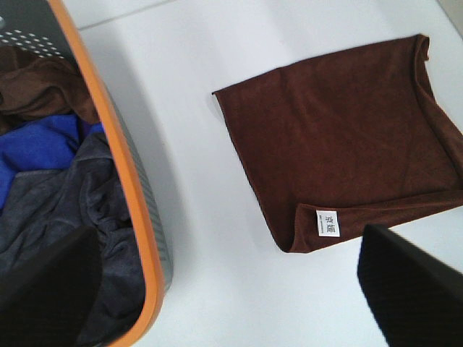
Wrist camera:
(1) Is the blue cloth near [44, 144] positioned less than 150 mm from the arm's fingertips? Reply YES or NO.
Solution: NO.
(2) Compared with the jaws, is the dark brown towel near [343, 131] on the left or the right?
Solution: Right.
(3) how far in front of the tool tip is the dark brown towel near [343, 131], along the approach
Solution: 0.383 m.
